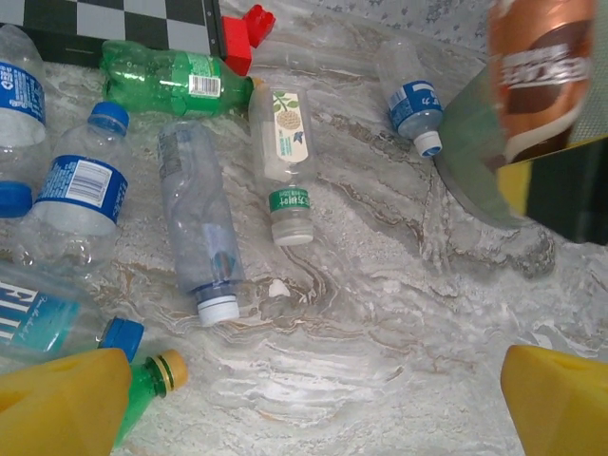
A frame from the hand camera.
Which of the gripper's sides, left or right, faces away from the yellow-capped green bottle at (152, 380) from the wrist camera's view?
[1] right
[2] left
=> 1
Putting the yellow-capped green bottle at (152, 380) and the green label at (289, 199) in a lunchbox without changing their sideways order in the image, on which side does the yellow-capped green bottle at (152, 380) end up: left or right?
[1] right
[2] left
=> 2
